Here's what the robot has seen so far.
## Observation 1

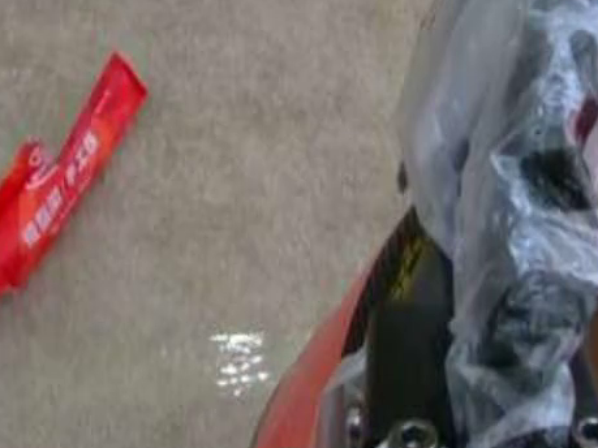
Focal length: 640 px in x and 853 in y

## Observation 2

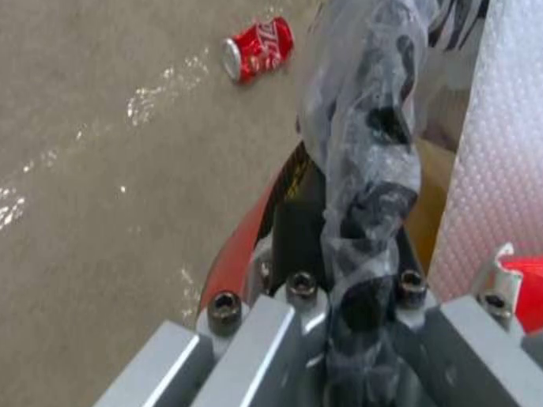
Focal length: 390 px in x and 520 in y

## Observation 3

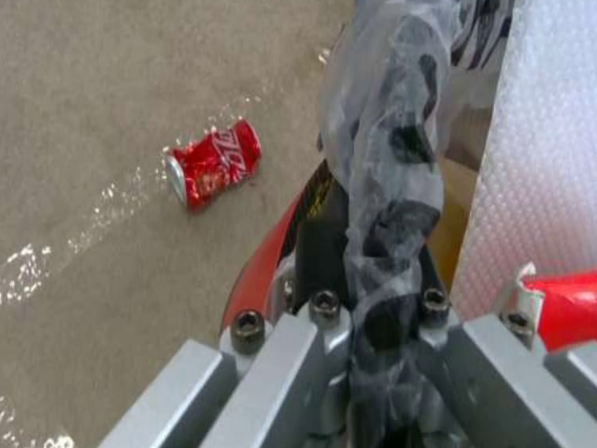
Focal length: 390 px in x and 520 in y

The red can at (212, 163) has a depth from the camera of 53 cm.
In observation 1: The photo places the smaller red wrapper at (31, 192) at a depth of 52 cm.
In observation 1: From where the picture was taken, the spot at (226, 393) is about 54 cm away.
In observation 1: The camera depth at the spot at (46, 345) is 52 cm.
